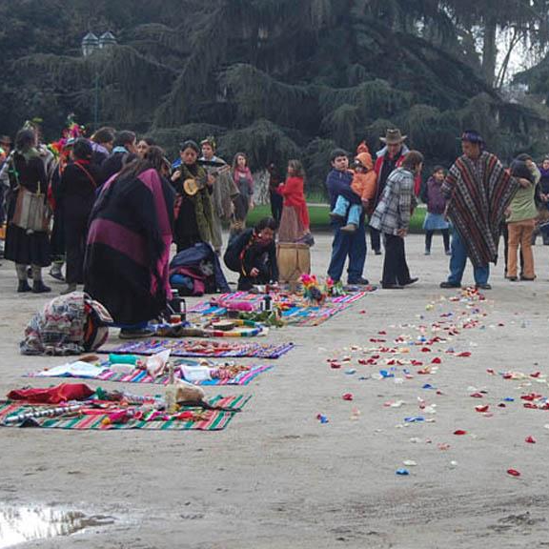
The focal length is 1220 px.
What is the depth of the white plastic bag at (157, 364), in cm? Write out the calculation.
Edge pixels: (157, 352), (157, 376)
Real size ≈ 16.8 cm
Size in the image = 376 − 352 = 24 px
Depth = focal length × real size ÷ size in the image = 1220 × 16.8 ÷ 24 = 854.0 cm
